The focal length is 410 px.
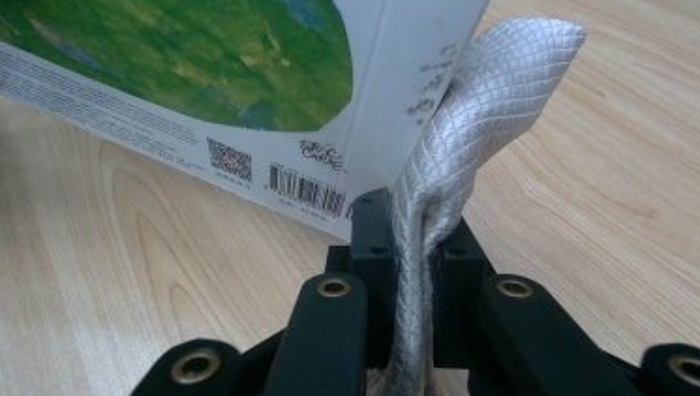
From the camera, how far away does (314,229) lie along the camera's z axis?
0.703 ft

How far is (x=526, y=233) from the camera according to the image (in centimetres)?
20.8

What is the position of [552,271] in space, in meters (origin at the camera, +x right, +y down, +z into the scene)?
(0.099, 0.036, 0.195)

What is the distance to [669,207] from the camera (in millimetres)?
214

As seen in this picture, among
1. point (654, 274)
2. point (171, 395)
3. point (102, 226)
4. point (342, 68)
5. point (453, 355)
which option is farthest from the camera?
point (102, 226)

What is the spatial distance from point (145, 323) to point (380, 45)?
17.0 centimetres

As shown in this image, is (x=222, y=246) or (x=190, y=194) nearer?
(x=222, y=246)

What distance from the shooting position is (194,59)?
4.83 inches

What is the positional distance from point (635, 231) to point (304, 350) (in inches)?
8.45

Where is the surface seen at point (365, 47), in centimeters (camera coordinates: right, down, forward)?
(0.4, -3.5, 9.6)

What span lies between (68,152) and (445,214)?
0.26m

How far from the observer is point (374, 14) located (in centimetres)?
8.9

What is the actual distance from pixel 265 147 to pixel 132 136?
6.2cm

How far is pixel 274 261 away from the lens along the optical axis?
0.20 metres

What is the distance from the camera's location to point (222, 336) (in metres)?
0.18

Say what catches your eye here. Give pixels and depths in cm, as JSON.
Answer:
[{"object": "white textured cloth", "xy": [498, 85], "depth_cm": 8.6}, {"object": "book", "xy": [244, 74], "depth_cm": 11.9}]

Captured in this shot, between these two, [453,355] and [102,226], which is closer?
[453,355]

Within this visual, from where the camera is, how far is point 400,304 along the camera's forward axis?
8.0 cm
